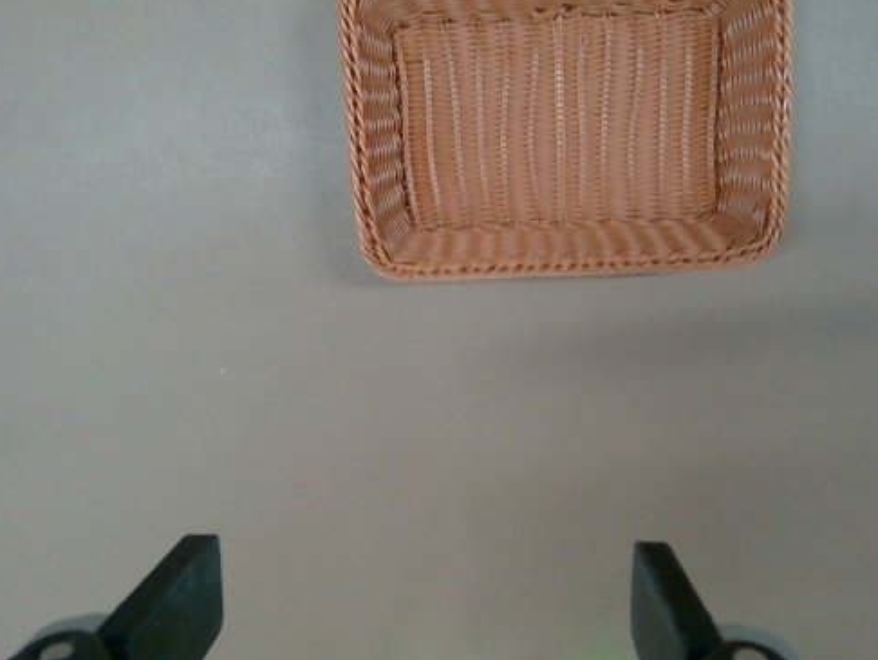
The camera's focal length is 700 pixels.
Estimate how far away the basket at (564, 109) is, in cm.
54.4
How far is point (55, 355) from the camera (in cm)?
64.5
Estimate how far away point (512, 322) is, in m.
0.643
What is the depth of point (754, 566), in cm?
69.6
